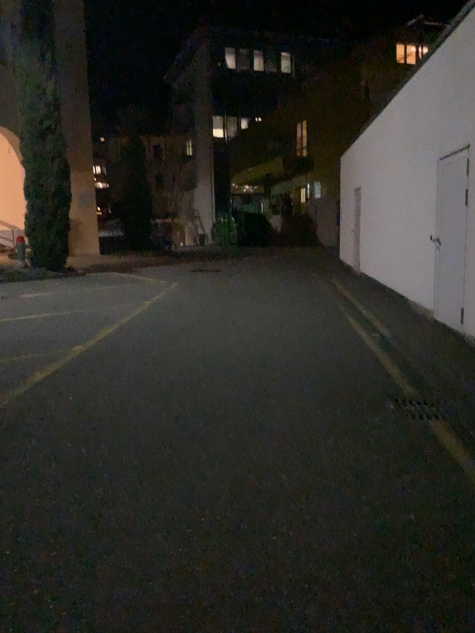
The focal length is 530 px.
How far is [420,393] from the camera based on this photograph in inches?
168

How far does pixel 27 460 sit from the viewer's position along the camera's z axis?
3137 millimetres

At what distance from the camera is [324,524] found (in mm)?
2502

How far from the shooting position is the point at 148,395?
4199 mm

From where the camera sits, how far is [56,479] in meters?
2.91

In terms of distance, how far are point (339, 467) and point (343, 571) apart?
36.6 inches

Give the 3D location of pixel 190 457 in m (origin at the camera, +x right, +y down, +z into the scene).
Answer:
(-0.28, 0.90, 3.19)

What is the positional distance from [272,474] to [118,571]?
1.07 meters

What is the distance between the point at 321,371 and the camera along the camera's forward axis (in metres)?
4.72

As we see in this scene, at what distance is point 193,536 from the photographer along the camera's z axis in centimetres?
240

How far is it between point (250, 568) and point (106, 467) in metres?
1.20

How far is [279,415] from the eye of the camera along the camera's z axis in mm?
3854

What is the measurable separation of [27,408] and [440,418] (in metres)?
3.03

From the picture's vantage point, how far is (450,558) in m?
2.27

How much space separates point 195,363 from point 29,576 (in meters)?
2.85

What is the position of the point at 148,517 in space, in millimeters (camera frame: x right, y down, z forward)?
(-426, 1004, 2553)

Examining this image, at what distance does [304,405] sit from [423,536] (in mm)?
1672

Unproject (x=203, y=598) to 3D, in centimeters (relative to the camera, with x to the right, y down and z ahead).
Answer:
(-13, 109, 198)
